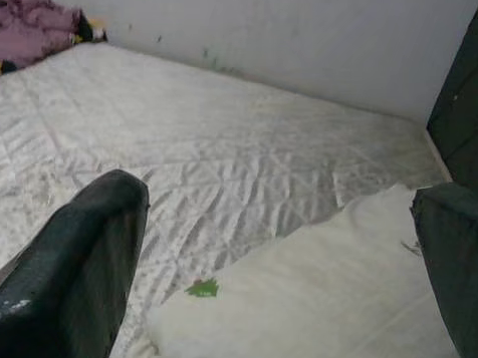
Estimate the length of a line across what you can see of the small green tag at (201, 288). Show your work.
Actual span ~ 4.0 cm
Edges: (186, 290), (218, 286)
Span in pixels = sqrt((218 - 186)**2 + (290 - 286)**2) = 32 px
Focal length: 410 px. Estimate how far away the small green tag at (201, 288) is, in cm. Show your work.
Distance from the camera = focal length * actual span / span in pixels = 410 * 4.0 / 32 = 51.2 cm
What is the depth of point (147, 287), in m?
0.605
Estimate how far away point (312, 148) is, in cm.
111.5
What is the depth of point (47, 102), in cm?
105.8
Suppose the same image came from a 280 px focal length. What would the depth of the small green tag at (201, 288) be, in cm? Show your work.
Distance from the camera = focal length * actual span / span in pixels = 280 * 4.0 / 32 = 35.0 cm
